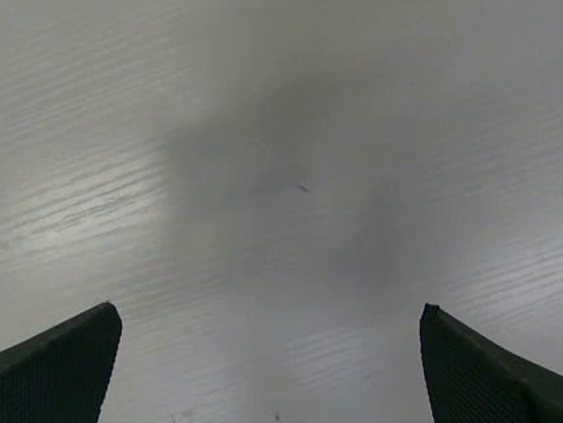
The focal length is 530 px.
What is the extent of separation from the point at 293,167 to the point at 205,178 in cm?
4.1

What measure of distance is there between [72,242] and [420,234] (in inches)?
6.49

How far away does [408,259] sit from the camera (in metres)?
0.256

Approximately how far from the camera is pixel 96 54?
0.756 ft

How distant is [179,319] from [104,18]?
139 mm

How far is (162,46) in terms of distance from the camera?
0.232 m

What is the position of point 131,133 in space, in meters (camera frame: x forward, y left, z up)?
(0.237, 0.067, 0.034)

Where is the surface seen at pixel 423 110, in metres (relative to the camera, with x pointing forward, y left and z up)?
(0.243, -0.065, 0.046)

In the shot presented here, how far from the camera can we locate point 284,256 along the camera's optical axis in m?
0.252

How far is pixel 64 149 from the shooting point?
23.7 centimetres

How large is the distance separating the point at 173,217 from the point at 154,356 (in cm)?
7.1

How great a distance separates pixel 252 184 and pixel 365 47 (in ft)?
0.258

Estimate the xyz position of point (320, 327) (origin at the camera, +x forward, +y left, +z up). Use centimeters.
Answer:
(26.0, -1.9, -5.8)

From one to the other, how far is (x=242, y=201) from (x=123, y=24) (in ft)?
0.297

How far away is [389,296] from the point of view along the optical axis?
0.259 m

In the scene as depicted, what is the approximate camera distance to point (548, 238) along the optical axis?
0.849ft

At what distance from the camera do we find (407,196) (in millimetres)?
250

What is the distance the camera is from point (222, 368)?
0.855 ft
